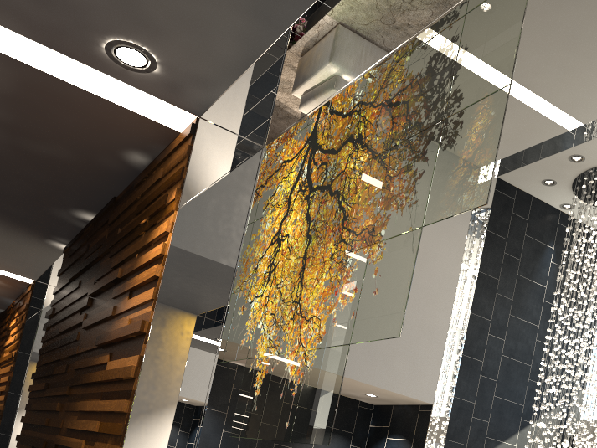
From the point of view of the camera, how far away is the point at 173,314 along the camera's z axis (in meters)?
2.96

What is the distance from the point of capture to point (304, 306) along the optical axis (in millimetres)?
4558

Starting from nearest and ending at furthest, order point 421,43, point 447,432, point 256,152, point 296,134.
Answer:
1. point 256,152
2. point 421,43
3. point 296,134
4. point 447,432

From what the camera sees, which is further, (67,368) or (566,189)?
(566,189)

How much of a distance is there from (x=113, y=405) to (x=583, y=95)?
21.8 ft

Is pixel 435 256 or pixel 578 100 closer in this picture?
pixel 578 100

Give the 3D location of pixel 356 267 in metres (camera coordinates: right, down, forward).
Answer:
(0.32, 0.24, 4.16)

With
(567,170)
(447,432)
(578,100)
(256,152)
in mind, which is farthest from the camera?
(567,170)

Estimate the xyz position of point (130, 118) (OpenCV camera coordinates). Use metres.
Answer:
(-0.73, -0.43, 3.36)

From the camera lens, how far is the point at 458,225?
9.55m

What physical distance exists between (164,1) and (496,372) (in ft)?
26.0

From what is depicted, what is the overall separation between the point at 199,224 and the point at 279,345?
1777 millimetres

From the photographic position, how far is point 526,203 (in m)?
10.2

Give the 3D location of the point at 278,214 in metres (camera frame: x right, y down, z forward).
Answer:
(-0.15, -0.06, 5.45)

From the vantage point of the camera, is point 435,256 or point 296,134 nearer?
point 296,134

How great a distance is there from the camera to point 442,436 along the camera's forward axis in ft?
28.8

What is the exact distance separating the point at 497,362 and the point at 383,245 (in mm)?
6109

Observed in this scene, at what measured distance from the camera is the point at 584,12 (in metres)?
7.04

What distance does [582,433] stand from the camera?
27.2ft

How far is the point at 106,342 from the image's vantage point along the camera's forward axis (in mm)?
3369

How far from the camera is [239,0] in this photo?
2.47 m

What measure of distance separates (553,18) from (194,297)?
5.35 metres

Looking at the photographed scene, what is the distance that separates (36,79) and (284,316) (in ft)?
7.10
